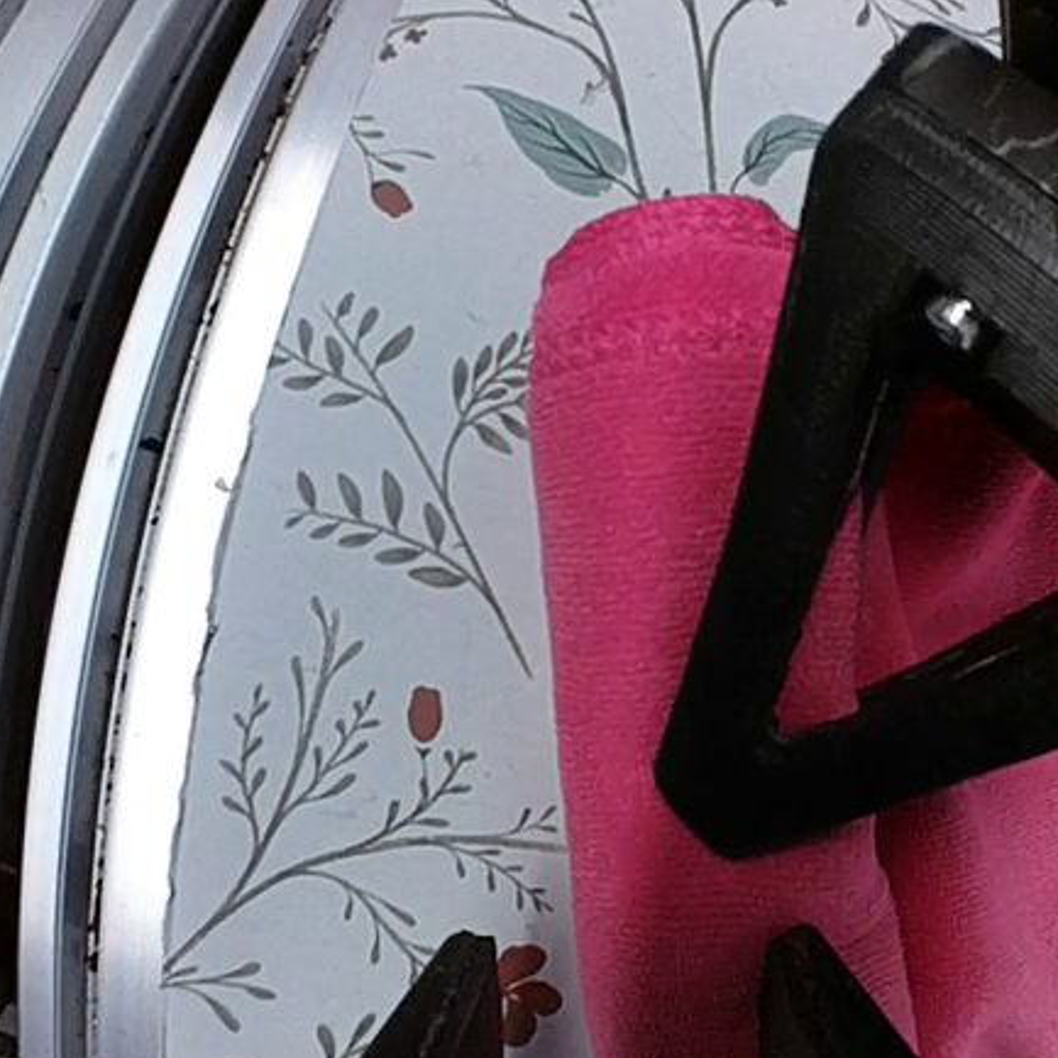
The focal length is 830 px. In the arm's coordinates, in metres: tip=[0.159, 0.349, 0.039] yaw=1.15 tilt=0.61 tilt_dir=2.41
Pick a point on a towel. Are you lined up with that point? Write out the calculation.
Towel: at (1037, 917)
Going straight down, the gripper lands at: (627, 958)
Gap right in the image ≈ 0.070 m
Gap up in the image ≈ -0.009 m (measured parallel to the ground, though from here the point appears above the landing spot)
Image right, in the arm's axes = (cos(yaw), sin(yaw)) = (cos(1.15), sin(1.15)) = (0.408, 0.913)
Image up, in the arm's axes = (-sin(yaw), cos(yaw)) = (-0.913, 0.408)
Move = gap right * image right + gap up * image up = 0.070 * (0.408, 0.913) + (-0.009) * (-0.913, 0.408) = (0.037, 0.060) m
Target = tip + move = (0.159, 0.349) + (0.037, 0.060) = (0.196, 0.409) m
Length of the move = sqrt(0.037^2 + 0.060^2) = 0.070 m
Lined up (within 0.02 m)? 0.070 >= 0.02, so no
